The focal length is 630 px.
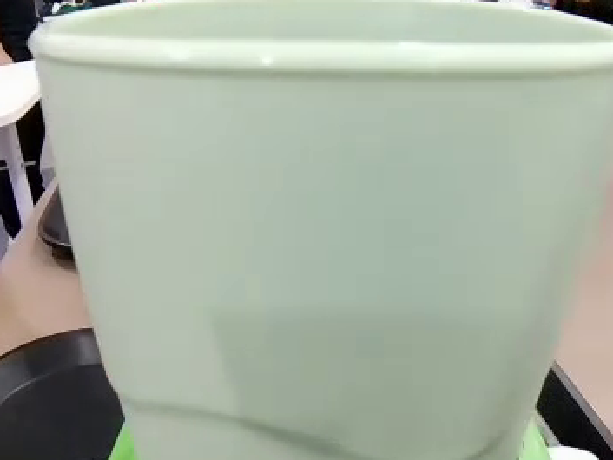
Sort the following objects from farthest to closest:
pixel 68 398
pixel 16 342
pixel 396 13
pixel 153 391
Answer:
1. pixel 16 342
2. pixel 68 398
3. pixel 396 13
4. pixel 153 391

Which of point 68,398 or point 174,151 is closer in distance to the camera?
point 174,151

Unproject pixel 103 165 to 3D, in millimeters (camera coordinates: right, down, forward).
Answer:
(-21, -7, 64)

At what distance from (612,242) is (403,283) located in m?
0.352

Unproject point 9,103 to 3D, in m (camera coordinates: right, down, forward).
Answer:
(-0.477, -0.202, 0.919)

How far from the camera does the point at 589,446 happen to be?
20.6cm

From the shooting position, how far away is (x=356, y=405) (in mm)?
70

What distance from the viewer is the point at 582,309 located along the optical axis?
0.300 meters

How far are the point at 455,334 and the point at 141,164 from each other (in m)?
0.038

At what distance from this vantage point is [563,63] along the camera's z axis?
0.181 feet

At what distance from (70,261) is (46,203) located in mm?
94

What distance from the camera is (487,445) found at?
81mm

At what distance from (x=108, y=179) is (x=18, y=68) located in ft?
4.424

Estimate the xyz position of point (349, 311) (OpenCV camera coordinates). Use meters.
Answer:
(0.004, 0.008, 0.063)

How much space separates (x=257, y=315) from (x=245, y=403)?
13 mm

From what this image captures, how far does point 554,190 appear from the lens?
0.205 feet

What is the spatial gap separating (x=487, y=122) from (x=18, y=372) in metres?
0.279

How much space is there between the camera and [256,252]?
0.061 m

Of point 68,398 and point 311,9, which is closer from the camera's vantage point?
point 311,9

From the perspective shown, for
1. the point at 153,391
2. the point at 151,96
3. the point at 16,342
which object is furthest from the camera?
the point at 16,342

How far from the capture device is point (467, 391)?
0.072 metres

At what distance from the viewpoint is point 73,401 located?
25.9 cm

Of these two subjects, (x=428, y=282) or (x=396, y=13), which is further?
(x=396, y=13)
